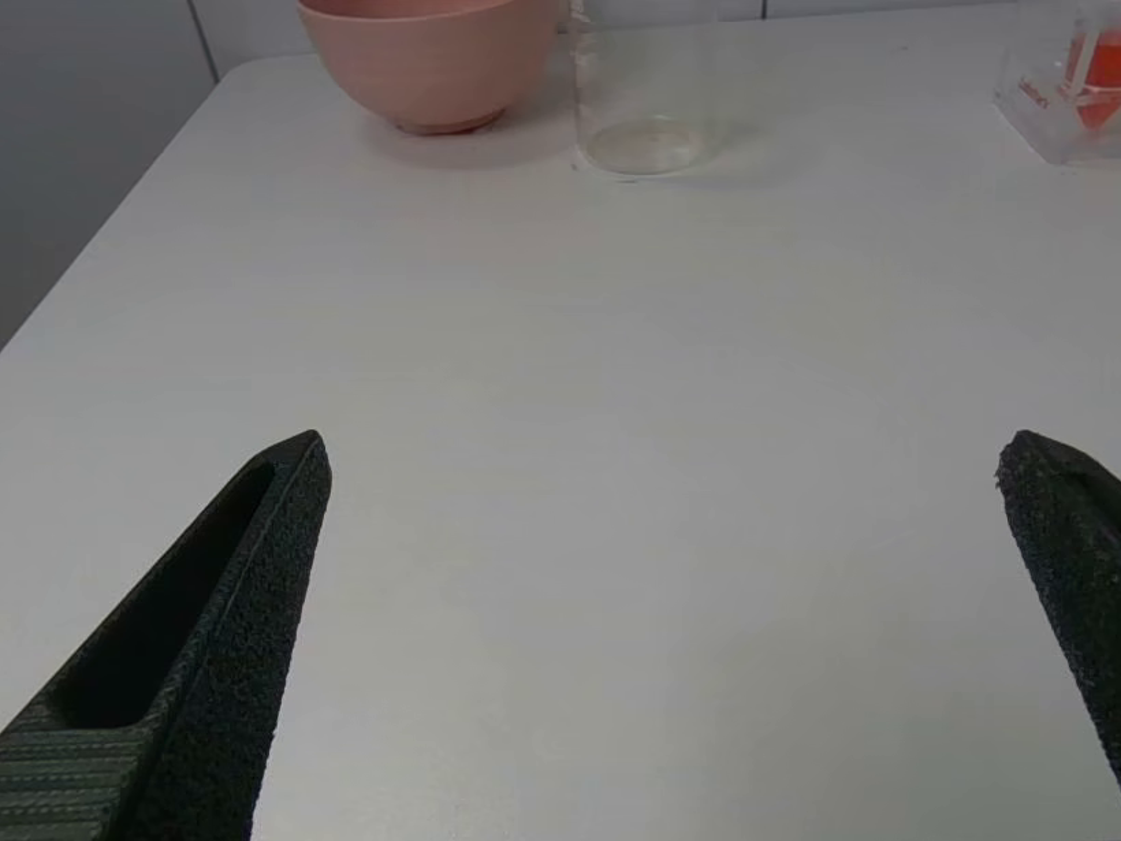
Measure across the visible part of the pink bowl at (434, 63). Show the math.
Physical span ≈ 12.0 cm
Edge pixels: (327, 67), (544, 67)
Span in pixels = 544 - 327 = 217 px
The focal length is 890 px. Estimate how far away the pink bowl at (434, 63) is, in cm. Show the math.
Distance = focal length * physical span / span in pixels = 890 * 12.0 / 217 = 49.2 cm
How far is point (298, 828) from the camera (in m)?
0.224
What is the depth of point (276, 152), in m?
0.504
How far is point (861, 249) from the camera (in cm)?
38.9
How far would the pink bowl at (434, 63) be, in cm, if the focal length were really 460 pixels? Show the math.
Distance = focal length * physical span / span in pixels = 460 * 12.0 / 217 = 25.4 cm
